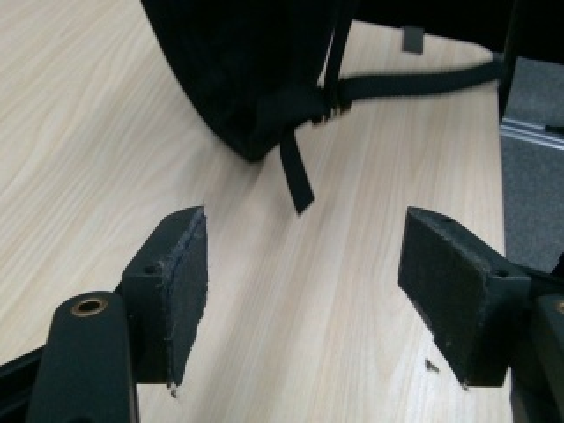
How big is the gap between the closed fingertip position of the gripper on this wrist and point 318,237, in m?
0.152

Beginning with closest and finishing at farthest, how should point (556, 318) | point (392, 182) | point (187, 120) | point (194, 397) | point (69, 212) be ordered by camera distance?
point (556, 318), point (194, 397), point (69, 212), point (392, 182), point (187, 120)

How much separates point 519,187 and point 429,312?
1.239m

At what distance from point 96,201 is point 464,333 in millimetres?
258

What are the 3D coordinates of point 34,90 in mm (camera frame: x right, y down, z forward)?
(-221, -107, 332)

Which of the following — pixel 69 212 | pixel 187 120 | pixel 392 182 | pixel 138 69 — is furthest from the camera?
pixel 138 69

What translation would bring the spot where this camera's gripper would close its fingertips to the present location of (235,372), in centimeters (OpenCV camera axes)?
(-3.3, 8.2, 9.8)

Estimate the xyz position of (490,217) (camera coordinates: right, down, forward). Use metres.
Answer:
(0.152, 0.005, 0.282)

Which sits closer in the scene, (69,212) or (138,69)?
(69,212)

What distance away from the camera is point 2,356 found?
0.208 meters

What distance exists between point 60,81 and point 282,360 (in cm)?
31.1

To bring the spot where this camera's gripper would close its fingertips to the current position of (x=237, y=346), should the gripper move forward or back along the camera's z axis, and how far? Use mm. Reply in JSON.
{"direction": "forward", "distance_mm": 106}

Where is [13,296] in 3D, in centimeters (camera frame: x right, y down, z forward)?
(-16.4, 5.2, 22.7)

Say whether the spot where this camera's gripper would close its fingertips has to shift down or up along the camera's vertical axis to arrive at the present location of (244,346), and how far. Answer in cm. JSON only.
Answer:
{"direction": "down", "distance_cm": 7.0}

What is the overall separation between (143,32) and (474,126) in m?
0.335

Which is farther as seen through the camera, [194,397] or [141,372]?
[194,397]

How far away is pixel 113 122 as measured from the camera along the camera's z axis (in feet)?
1.028

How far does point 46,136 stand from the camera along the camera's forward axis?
0.986 ft

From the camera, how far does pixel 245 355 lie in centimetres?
21.7

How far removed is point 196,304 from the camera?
89 mm

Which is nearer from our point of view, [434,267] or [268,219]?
[434,267]

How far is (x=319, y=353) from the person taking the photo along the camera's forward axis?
0.221 meters

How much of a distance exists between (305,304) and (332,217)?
0.222ft

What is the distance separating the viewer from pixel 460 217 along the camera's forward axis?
28.0cm

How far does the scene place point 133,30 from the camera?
0.391m

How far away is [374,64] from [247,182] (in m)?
0.192

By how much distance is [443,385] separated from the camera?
21.5 cm
